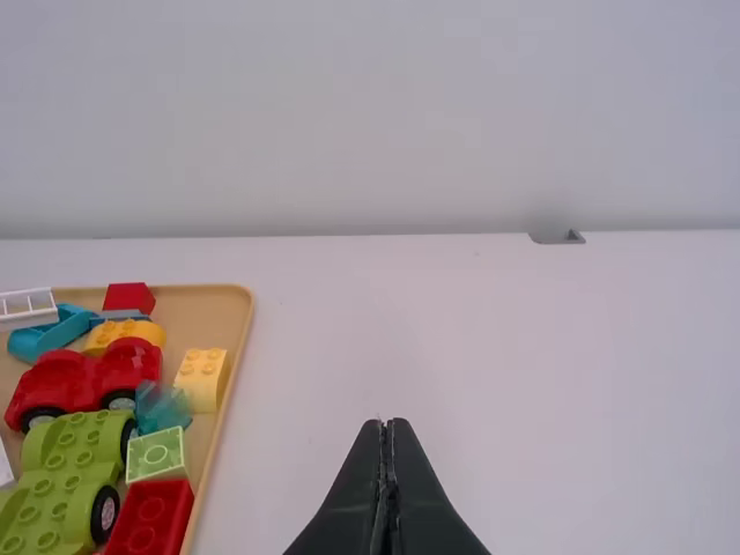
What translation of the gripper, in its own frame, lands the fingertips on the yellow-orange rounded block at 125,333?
20.9 cm to the left, 12.7 cm down and 24.1 cm forward
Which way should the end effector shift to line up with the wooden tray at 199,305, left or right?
Left
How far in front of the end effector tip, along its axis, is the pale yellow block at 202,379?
Approximately 19.5 cm
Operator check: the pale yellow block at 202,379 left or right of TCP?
Left
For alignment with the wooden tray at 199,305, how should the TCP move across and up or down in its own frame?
17.6 cm to the left and 14.0 cm down
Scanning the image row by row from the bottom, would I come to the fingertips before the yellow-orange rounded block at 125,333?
Yes
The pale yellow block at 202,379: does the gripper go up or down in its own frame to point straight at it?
Down
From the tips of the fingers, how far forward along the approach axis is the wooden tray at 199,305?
Approximately 31.2 cm
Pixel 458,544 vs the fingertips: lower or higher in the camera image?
Lower
